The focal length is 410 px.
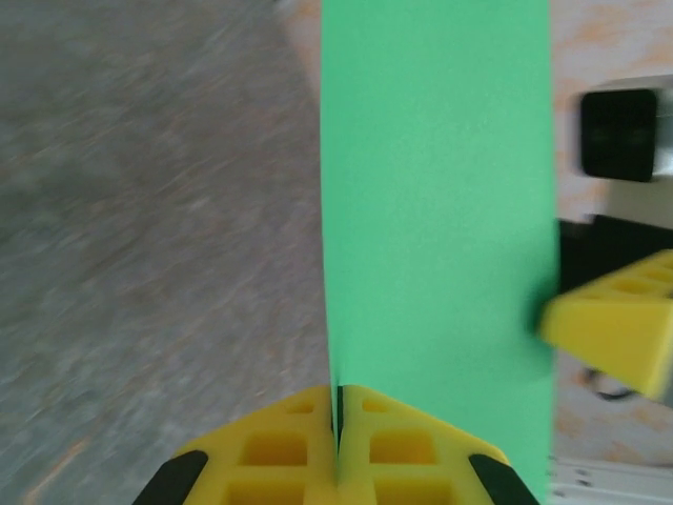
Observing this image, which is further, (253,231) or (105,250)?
(253,231)

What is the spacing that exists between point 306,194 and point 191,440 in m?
0.353

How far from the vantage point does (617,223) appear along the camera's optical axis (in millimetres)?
191

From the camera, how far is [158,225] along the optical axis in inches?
14.15

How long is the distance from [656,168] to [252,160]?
41.1 centimetres

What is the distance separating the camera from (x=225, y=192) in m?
0.444

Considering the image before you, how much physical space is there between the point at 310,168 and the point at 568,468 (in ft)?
1.574

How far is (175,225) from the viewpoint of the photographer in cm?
37.4

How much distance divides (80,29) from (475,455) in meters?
0.448

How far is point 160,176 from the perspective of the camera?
380 millimetres

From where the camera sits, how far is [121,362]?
295 mm

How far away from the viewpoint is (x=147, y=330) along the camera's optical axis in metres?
0.319

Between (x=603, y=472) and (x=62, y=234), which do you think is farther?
(x=603, y=472)

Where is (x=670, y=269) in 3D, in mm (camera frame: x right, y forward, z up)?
(121, 146, -6)

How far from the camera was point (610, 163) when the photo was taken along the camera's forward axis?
0.194 m

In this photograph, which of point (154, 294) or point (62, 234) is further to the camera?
point (154, 294)

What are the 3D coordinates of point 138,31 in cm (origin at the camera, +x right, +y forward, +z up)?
(-19.7, 41.8, 22.7)
